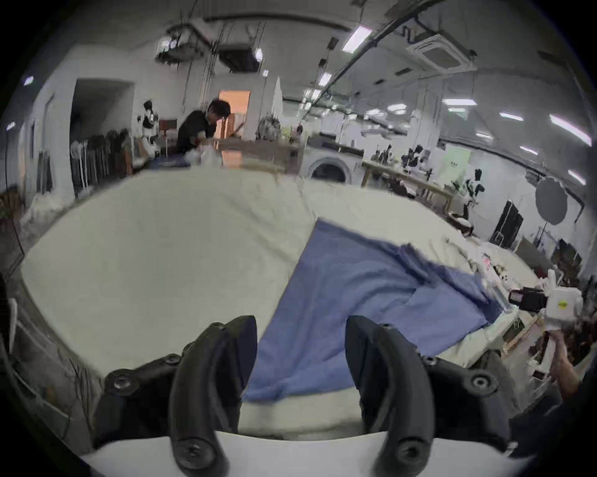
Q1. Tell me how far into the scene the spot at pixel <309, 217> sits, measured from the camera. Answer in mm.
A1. 561

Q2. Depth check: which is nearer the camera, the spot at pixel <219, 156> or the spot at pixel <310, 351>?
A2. spot at pixel <310, 351>

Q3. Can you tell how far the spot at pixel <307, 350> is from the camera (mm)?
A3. 217

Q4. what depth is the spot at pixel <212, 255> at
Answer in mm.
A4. 333

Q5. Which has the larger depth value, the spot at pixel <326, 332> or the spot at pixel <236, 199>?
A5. spot at pixel <236, 199>

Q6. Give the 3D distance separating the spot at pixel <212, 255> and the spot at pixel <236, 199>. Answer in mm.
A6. 301

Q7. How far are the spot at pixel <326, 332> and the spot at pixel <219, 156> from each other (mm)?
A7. 1778

